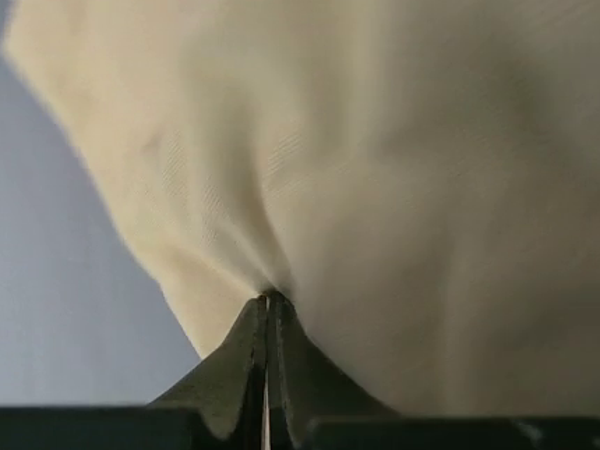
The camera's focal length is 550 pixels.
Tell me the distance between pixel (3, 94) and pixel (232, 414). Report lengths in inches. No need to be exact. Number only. 9
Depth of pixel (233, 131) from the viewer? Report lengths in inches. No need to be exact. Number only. 6
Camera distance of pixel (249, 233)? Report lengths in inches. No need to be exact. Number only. 6
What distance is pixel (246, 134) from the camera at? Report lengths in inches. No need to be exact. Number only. 6
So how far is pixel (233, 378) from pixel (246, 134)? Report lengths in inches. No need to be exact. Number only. 3
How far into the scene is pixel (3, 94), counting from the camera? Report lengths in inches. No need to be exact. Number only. 10
